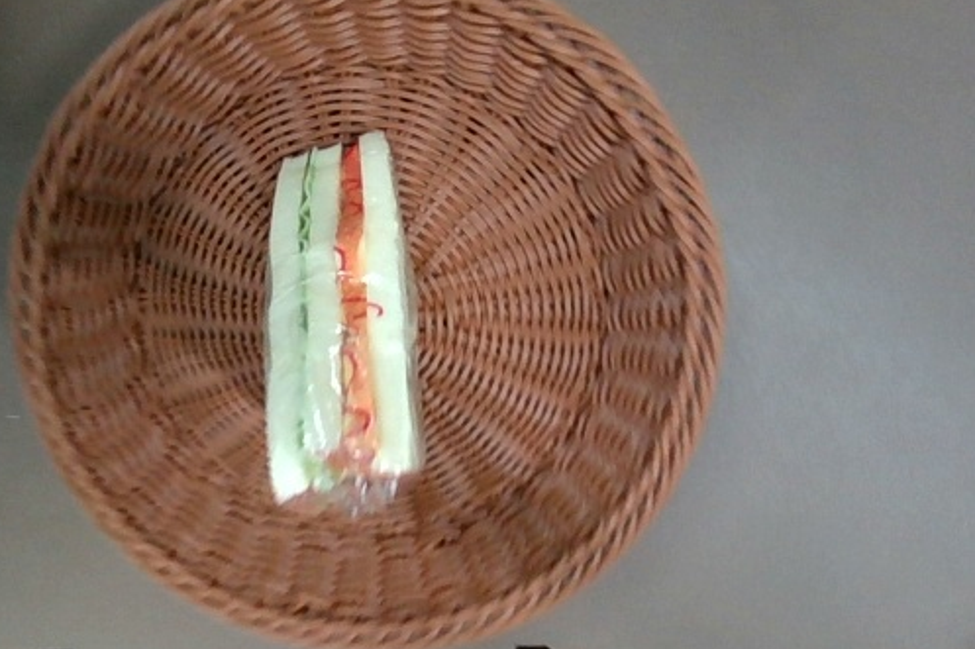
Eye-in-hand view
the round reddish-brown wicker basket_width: 0.288 m.
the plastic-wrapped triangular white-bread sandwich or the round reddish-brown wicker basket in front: The plastic-wrapped triangular white-bread sandwich.
